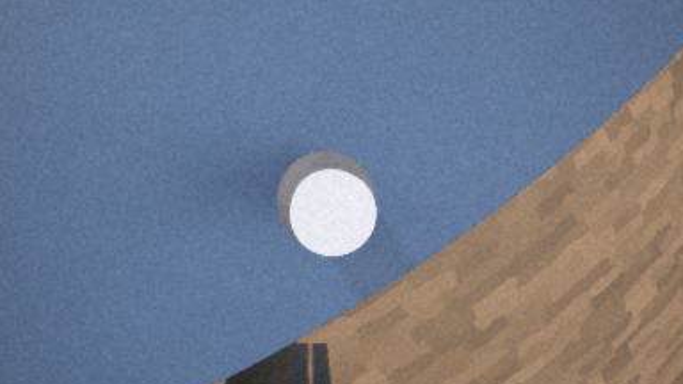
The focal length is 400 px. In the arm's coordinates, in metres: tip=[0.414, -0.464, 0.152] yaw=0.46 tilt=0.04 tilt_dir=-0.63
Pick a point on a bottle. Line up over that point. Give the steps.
Bottle: pixel (328, 203)
Where the gripper would land: (305, 234)
Gap right in the picture ≈ 0.007 m
Gap up in the picture ≈ 0.038 m
Picture right, in the arm's axes = (cos(yaw), sin(yaw)) = (cos(0.46), sin(0.46)) = (0.896, 0.444)
Picture up, in the arm's axes = (-sin(yaw), cos(yaw)) = (-0.444, 0.896)
Move = gap right × picture right + gap up × picture up = 0.007 × (0.896, 0.444) + 0.038 × (-0.444, 0.896) = (-0.011, 0.037) m
Goal = tip + move = (0.414, -0.464) + (-0.011, 0.037) = (0.403, -0.427) m
Distance to move = √((-0.011)² + 0.037²) = 0.039 m
Lined up before moving (within 0.02 m)? 0.039 ≥ 0.02, so no
